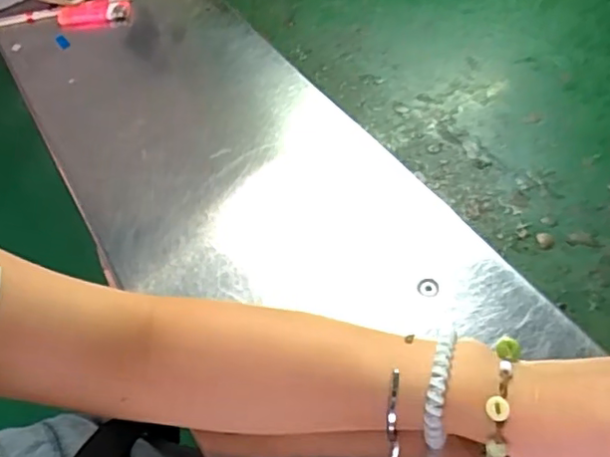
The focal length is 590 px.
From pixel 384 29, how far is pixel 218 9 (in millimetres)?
180

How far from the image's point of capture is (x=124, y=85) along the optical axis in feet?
1.89

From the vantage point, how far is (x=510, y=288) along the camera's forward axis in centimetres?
40.4

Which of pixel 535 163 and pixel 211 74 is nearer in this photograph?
pixel 535 163

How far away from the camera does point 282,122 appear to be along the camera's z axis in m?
0.51

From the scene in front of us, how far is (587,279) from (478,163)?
127 millimetres

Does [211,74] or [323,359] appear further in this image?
[211,74]

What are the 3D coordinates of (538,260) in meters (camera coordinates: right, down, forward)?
(0.172, 0.022, 0.446)

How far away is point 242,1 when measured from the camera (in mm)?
684

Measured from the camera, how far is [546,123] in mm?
521

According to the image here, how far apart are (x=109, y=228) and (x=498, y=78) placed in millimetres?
380

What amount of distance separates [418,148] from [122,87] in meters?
0.30

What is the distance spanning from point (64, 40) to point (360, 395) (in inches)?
20.30

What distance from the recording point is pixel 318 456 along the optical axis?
15.22 inches

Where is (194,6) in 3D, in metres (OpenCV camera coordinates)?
(-0.122, -0.246, 0.629)

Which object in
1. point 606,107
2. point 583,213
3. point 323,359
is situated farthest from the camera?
point 606,107

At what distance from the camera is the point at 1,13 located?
670 mm

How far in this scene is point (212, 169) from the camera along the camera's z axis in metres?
0.49

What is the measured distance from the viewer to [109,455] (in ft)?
1.40

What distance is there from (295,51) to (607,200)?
32.4 centimetres

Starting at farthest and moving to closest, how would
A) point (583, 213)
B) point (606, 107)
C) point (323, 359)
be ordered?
1. point (606, 107)
2. point (583, 213)
3. point (323, 359)

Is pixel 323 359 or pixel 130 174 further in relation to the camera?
pixel 130 174

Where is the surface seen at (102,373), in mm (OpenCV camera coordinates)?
(-105, 74, 307)
